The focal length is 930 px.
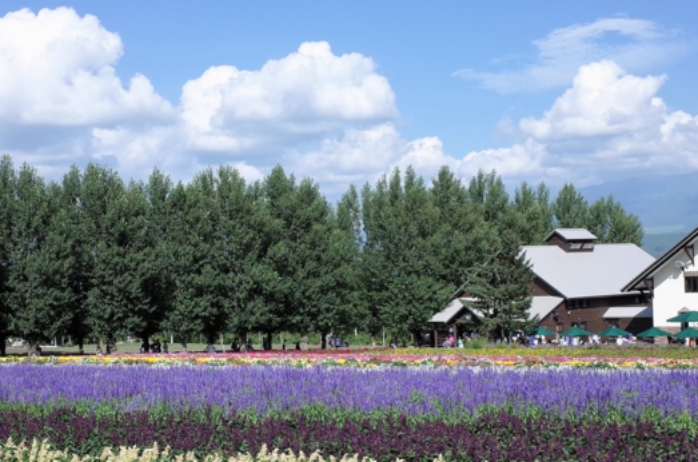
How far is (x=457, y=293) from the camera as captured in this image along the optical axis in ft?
204

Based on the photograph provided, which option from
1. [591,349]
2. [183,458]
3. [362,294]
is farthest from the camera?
[362,294]

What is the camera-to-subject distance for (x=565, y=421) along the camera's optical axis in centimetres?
1497

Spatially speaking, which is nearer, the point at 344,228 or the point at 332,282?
the point at 332,282

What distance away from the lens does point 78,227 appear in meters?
53.1

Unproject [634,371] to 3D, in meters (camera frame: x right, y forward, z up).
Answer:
(6.29, 20.49, -3.12)

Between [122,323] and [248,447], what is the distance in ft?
133

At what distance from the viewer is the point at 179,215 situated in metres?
57.0

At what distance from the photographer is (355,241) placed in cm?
7220

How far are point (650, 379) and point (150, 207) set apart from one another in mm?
43062

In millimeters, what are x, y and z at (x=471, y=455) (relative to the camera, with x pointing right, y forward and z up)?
(1715, 12799, -3144)

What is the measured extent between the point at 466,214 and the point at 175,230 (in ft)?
75.2

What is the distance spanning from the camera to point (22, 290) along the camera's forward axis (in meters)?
50.8

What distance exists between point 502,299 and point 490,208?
93.1 feet

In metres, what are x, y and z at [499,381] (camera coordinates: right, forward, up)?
(3.09, 18.95, -3.09)

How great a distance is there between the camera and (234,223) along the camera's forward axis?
182ft

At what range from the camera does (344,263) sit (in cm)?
6198

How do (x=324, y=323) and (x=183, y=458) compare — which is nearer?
(x=183, y=458)

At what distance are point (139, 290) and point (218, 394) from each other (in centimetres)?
3513

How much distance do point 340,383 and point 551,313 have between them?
41.2 m

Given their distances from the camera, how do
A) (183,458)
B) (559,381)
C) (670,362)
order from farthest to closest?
(670,362), (559,381), (183,458)

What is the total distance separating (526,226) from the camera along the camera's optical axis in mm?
74390

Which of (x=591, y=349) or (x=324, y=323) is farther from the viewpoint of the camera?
(x=324, y=323)
